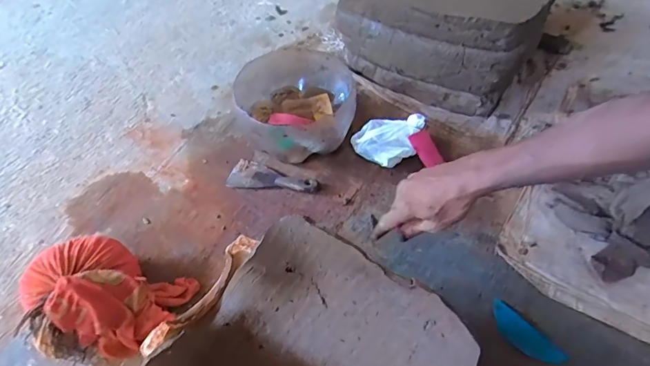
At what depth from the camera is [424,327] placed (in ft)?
1.61

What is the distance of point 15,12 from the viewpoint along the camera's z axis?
3.990 feet

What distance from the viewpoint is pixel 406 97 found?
0.94 m

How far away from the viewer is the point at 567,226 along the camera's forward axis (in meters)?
0.73

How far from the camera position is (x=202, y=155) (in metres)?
0.88

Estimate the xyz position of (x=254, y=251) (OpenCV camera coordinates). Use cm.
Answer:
(-9.1, 8.9, 54.1)

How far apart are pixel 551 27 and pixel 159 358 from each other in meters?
1.10

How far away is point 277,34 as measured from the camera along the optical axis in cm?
112.6

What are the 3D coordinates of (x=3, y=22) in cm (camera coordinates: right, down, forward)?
(-91.7, -45.8, 118.6)

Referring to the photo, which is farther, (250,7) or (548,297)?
(250,7)

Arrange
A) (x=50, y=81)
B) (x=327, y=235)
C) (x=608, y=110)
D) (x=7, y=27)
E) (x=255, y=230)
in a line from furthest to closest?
1. (x=7, y=27)
2. (x=50, y=81)
3. (x=255, y=230)
4. (x=327, y=235)
5. (x=608, y=110)

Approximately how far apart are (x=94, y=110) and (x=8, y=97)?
232 millimetres

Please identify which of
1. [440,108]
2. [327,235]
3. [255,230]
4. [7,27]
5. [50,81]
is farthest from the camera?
[7,27]

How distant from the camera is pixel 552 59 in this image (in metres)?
0.99

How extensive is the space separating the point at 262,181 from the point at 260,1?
0.68 metres

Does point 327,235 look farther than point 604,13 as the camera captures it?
No

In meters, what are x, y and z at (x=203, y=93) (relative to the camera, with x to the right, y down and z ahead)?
(-0.289, -0.212, 0.986)

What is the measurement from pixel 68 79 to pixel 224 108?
420 mm

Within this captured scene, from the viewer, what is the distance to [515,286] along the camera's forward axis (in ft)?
2.21

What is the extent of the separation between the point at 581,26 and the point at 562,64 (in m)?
0.13

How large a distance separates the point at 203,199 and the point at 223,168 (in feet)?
0.27

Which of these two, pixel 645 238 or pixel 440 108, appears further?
pixel 440 108

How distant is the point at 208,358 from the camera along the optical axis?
1.642 ft
